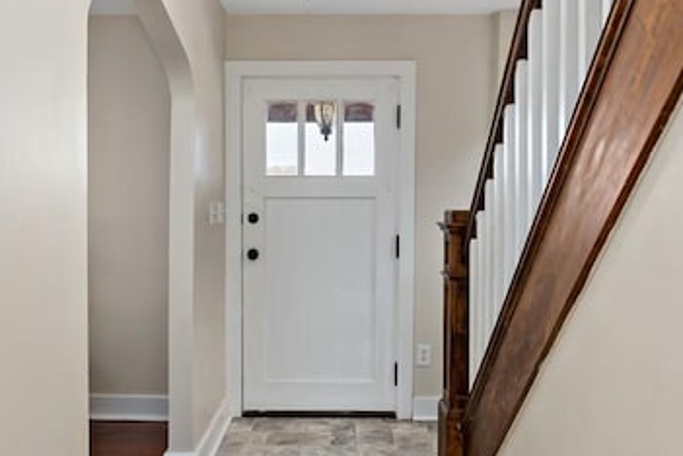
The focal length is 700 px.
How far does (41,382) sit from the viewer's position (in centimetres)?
138

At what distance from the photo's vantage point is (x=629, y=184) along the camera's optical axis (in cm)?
116

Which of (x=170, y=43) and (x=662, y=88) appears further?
(x=170, y=43)

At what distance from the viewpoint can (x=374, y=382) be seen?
3.85m

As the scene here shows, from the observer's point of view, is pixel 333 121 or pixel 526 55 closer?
pixel 526 55

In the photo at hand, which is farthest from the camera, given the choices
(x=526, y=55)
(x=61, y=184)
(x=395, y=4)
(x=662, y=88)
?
(x=395, y=4)

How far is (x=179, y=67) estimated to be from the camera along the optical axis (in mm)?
2796

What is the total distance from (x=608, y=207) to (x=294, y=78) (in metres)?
2.71

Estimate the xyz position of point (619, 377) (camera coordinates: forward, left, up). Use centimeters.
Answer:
(122, -47, -25)

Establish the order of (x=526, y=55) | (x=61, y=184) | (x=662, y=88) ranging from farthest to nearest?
(x=526, y=55) > (x=61, y=184) > (x=662, y=88)

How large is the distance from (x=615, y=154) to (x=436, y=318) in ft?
8.90

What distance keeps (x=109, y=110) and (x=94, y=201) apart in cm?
50

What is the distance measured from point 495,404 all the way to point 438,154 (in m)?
1.99

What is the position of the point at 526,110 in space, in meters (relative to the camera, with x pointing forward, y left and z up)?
(1.83, -0.48, 0.30)

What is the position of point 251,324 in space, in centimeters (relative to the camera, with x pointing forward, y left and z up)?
(381, 49, -52)

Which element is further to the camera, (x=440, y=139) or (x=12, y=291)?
(x=440, y=139)

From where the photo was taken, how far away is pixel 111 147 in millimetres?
3716

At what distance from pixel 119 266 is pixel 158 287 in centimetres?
24

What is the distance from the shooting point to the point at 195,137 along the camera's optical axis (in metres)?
2.94

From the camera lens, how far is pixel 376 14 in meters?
3.73

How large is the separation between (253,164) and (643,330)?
2.83m

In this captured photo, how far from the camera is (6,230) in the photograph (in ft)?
3.94

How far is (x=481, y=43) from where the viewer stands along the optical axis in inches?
149
